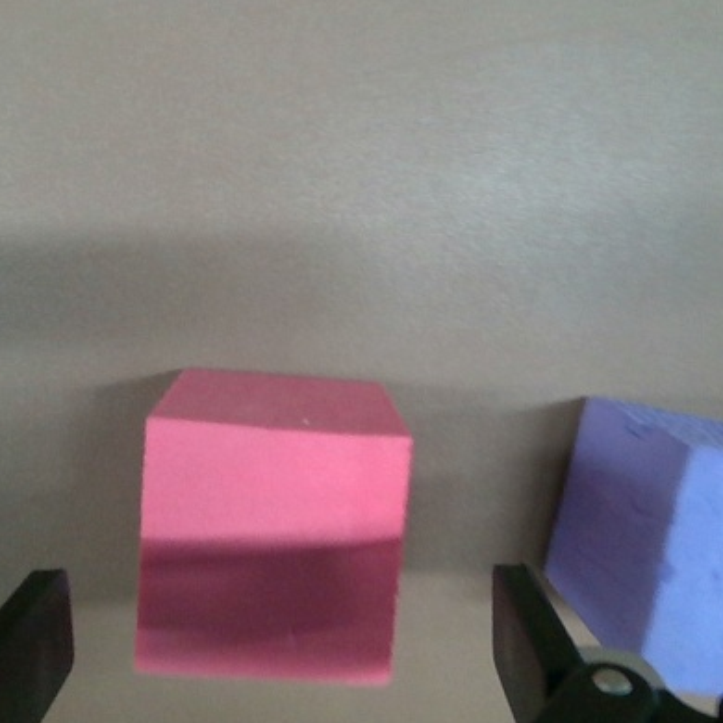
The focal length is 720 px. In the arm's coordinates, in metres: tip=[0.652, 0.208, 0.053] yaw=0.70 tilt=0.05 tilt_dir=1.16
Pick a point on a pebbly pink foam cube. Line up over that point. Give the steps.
Pebbly pink foam cube: pixel (275, 492)
Where the gripper would land: (283, 575)
Error right in the image ≈ -0.002 m
Error up in the image ≈ 0.021 m
Image right, in the arm's axes = (cos(yaw), sin(yaw)) = (cos(0.70), sin(0.70)) = (0.765, 0.644)
Image up, in the arm's axes = (-sin(yaw), cos(yaw)) = (-0.644, 0.765)
Move = error right × image right + error up × image up = -0.002 × (0.765, 0.644) + 0.021 × (-0.644, 0.765) = (-0.015, 0.015) m
Goal = tip + move = (0.652, 0.208) + (-0.015, 0.015) = (0.637, 0.223) m
Length of the move = √((-0.015)² + 0.015²) = 0.021 m
Already lined up (within 0.02 m)? 0.021 ≥ 0.02, so no
